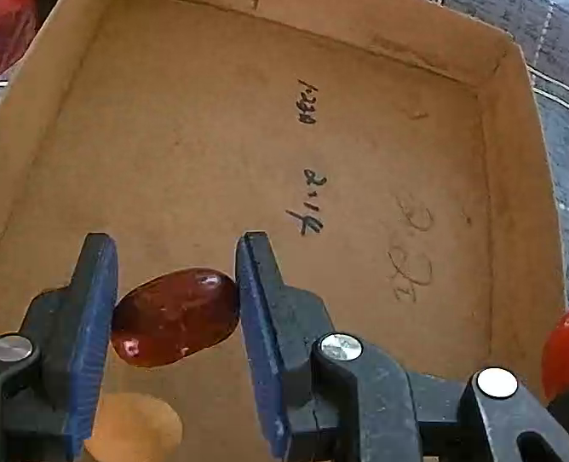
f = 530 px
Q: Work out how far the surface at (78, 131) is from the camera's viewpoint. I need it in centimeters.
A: Roughly 19 cm from the viewpoint.
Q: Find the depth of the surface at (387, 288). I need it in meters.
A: Around 0.20 m.
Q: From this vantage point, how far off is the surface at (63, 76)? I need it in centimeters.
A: 18 cm or so.
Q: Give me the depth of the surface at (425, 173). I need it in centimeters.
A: I'd estimate 22 cm.
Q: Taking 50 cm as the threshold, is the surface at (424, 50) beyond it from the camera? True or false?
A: false
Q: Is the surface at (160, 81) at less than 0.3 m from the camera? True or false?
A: true
